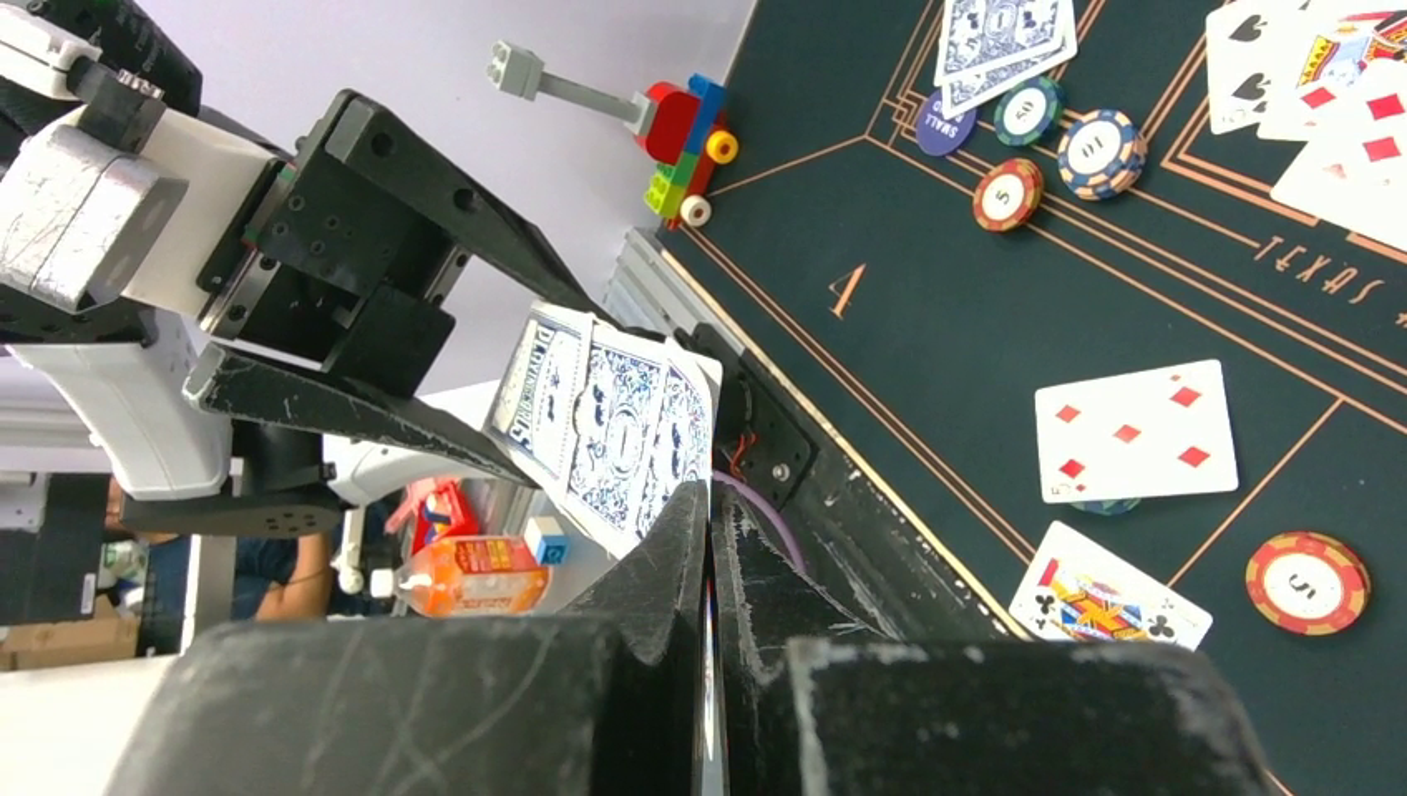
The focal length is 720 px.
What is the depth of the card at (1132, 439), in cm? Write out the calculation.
True span ≈ 6.3 cm
Endpoints: (1123, 374), (1141, 496)
Span in pixels = √((1141 - 1123)² + (496 - 374)²) = 123 px
Distance = focal length · true span / span in pixels = 720 · 6.3 / 123 = 36.9 cm
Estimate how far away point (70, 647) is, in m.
2.299
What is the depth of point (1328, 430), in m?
0.307
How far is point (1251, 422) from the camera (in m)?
0.329
